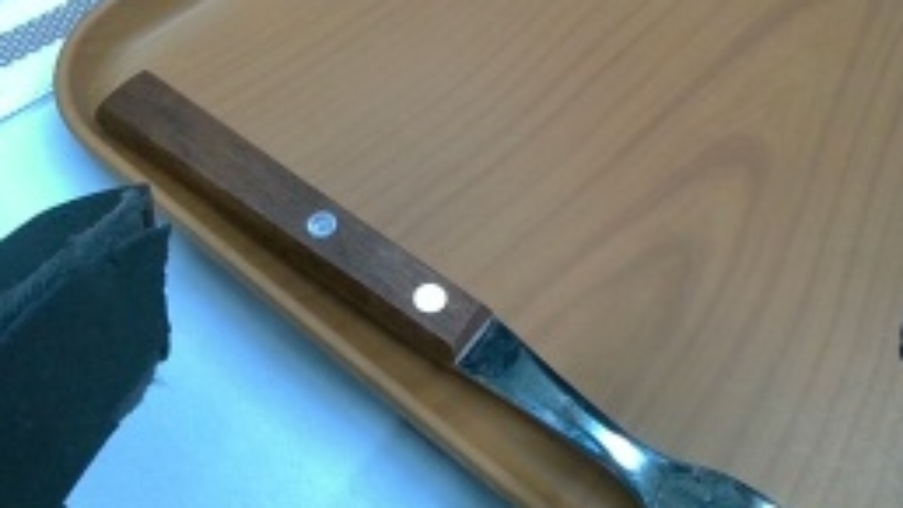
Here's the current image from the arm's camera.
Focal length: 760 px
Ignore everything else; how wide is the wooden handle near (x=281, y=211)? 1.5 cm
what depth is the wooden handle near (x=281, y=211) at 15.6 cm
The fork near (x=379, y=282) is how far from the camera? 14.8 cm
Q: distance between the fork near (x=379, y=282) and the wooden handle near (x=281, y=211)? 2.6 cm
